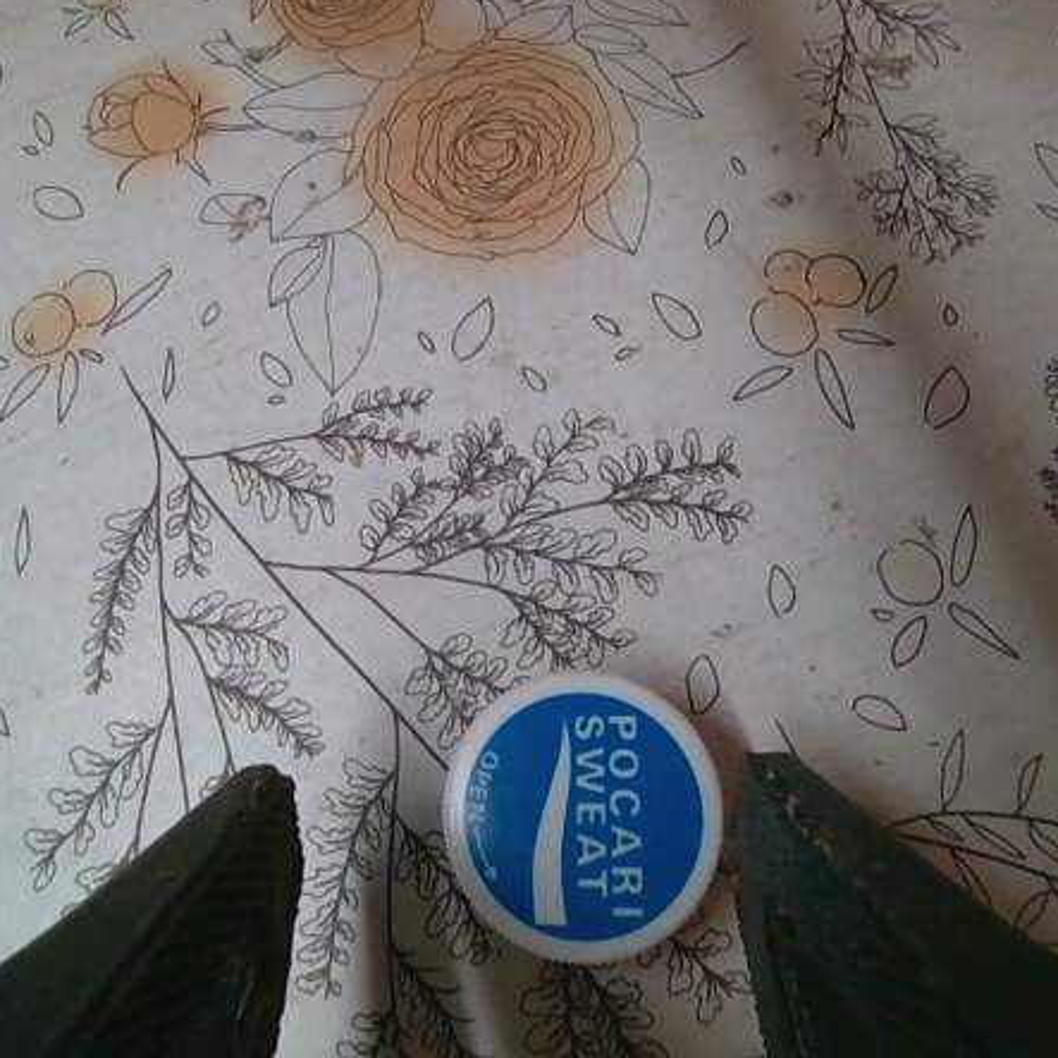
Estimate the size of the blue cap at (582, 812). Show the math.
Actual size ≈ 2.9 cm
Edges: (582, 674), (582, 963)
Size in the image = 963 - 674 = 289 px
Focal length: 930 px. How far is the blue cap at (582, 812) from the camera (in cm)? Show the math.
Distance = focal length × actual size / size in the image = 930 × 2.9 / 289 = 9.3 cm
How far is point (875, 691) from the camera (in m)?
0.109
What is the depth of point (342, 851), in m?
0.110
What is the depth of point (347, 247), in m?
0.135
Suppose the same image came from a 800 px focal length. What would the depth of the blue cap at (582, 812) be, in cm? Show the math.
Distance = focal length × actual size / size in the image = 800 × 2.9 / 289 = 8.0 cm
